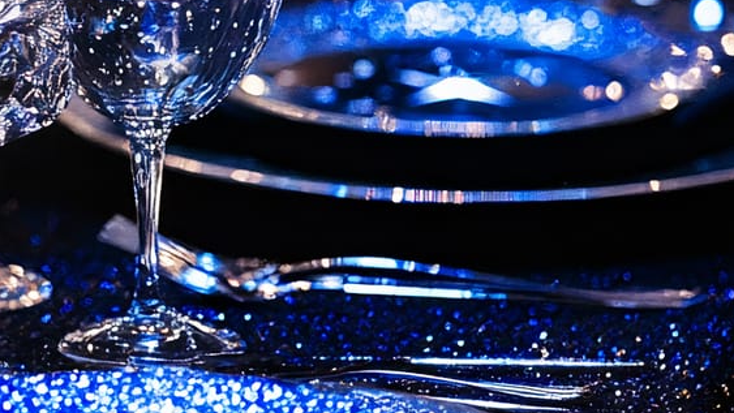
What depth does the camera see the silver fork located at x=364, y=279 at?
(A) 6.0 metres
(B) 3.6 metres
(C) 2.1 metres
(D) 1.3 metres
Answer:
(D)
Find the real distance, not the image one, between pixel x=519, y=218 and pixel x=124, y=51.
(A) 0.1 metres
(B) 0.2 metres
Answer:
(B)
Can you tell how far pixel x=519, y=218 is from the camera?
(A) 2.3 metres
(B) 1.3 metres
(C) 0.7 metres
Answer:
(B)
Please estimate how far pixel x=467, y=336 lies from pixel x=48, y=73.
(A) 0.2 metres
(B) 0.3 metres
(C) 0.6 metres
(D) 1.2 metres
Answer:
(A)
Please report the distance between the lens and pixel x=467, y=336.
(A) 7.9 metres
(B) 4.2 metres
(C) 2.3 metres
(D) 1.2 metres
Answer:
(D)
